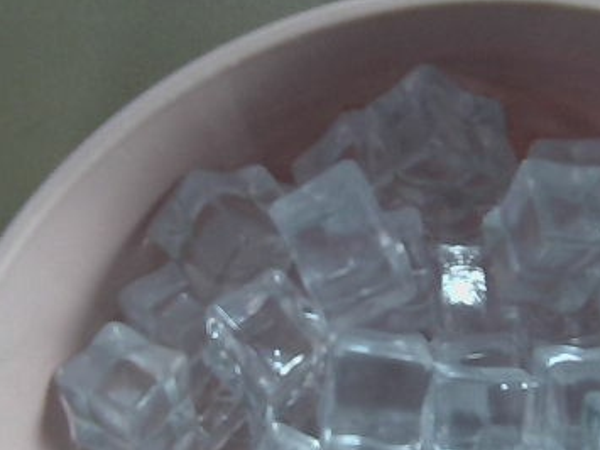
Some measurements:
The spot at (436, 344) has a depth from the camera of 16.3 cm.
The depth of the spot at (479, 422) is 16.1 cm.
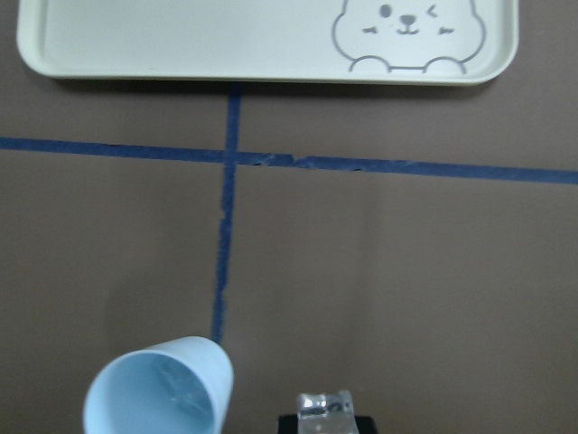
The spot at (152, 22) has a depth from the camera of 33.0 cm.
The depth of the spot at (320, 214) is 31.3 cm.
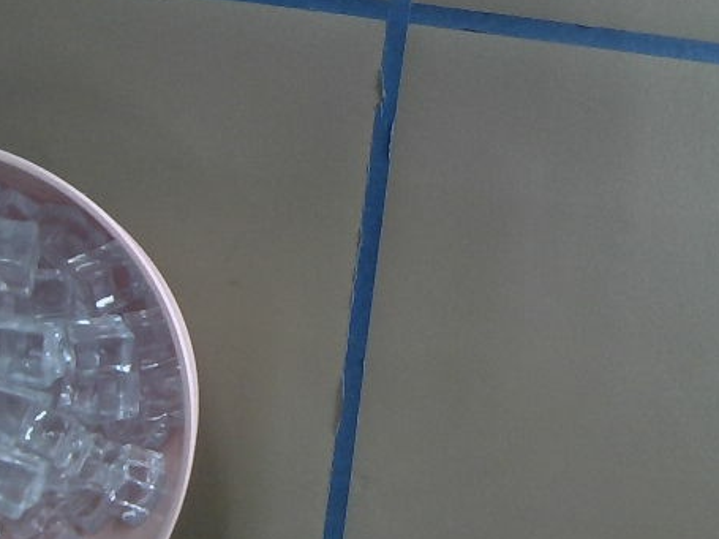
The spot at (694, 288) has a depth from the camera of 35.1 cm.
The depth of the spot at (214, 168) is 35.7 cm.
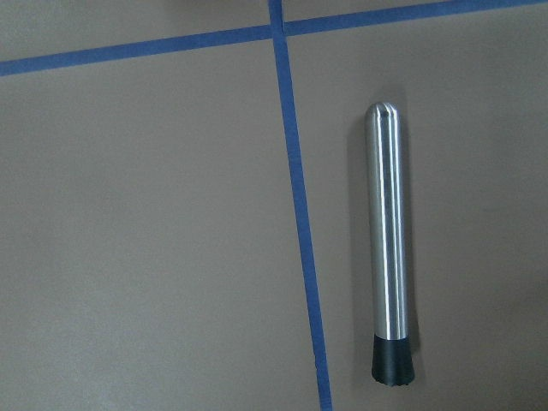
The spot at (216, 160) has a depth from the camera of 29.8 cm.
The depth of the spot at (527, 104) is 29.6 cm.
